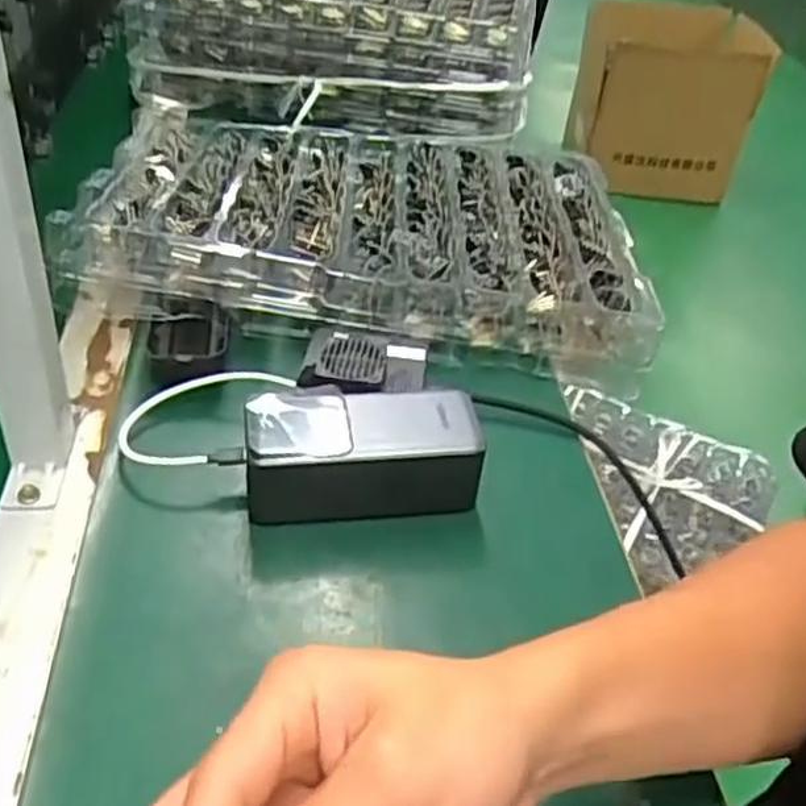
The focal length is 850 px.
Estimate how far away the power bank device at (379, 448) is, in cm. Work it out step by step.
Opposite edges: (244, 459), (485, 445)
Physical size ≈ 13.9 cm
Size in pixels = √((485 − 244)² + (459 − 445)²) = 241 px
Distance from the camera = focal length × physical size / size in pixels = 850 × 13.9 / 241 = 49.0 cm
